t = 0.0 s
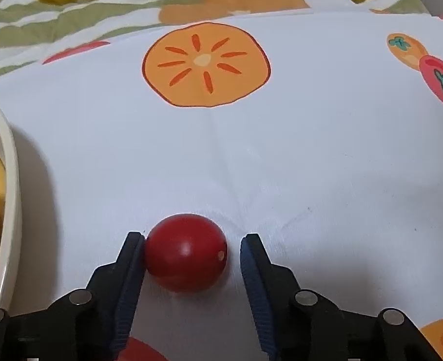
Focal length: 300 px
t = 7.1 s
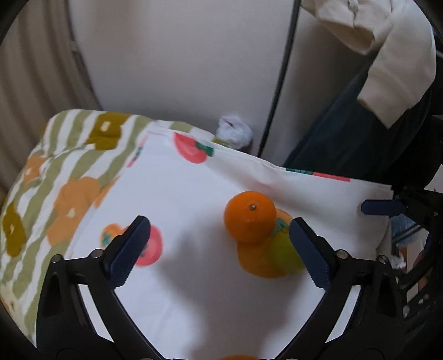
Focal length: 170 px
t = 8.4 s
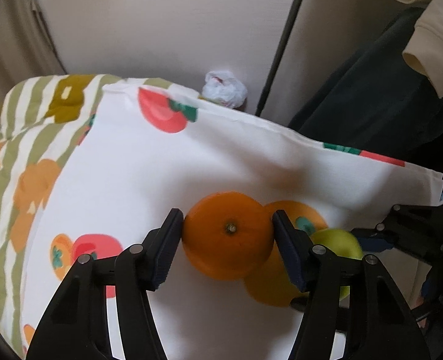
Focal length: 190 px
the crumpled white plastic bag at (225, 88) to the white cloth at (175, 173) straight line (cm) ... 53.0
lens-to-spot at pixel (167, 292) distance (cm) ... 12.2
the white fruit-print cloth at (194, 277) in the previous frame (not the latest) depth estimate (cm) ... 15.9
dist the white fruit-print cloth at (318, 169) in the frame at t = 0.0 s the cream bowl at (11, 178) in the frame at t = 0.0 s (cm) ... 14.7
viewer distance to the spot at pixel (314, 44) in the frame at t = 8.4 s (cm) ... 41.4
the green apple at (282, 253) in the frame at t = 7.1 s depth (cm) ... 14.1
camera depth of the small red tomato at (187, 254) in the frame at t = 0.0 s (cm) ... 10.3
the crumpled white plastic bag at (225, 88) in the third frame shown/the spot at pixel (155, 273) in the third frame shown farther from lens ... crumpled white plastic bag at (225, 88) in the third frame shown
